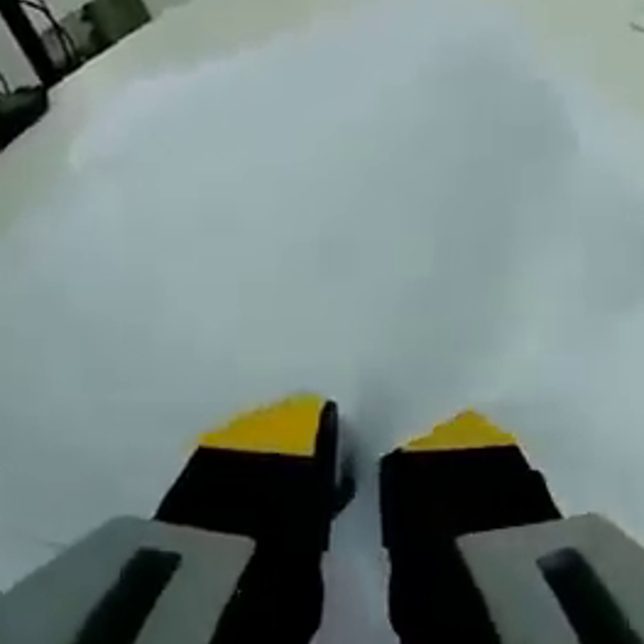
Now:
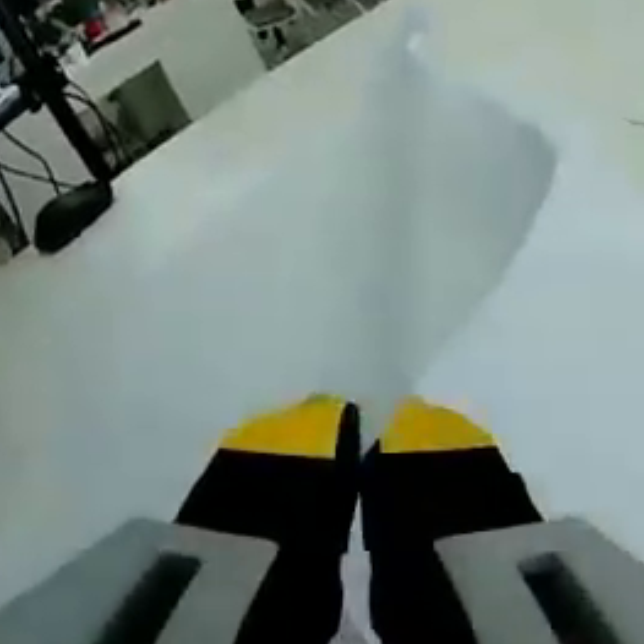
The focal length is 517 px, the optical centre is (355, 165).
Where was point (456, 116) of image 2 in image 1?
[435, 12]
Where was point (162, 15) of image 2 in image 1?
out of view
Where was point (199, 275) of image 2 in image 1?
[124, 179]
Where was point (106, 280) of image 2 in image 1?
[30, 187]
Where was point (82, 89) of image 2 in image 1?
[52, 5]
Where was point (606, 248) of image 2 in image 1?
[616, 165]
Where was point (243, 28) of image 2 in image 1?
out of view
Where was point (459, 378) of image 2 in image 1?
[420, 318]
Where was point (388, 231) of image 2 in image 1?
[343, 131]
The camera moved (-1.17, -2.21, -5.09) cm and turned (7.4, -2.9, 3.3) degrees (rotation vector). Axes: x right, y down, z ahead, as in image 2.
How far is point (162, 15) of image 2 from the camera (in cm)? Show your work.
Match in image 1: out of view, so can't triangulate
Depth: about 187.4 cm
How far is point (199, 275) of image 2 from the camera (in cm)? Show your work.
Match in image 1: (124, 179)
Lens distortion: too large to triangulate
Depth: about 31.8 cm
